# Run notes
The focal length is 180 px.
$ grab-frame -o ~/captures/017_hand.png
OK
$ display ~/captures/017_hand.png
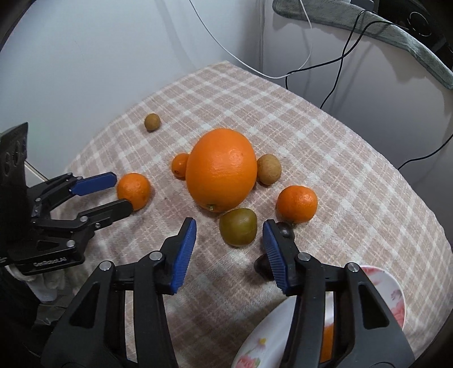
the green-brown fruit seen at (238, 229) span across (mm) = 32
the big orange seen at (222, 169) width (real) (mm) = 62
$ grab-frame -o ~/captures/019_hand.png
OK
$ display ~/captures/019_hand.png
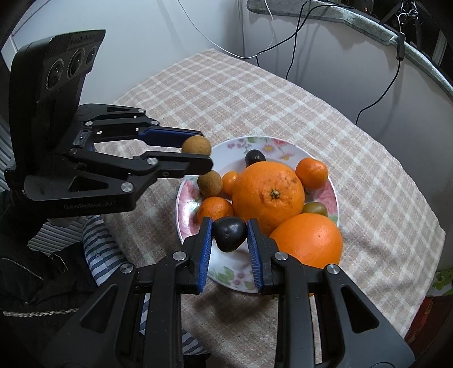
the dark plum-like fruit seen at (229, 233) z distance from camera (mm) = 108
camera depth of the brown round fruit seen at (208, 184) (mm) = 182
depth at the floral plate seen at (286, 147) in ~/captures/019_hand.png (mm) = 209
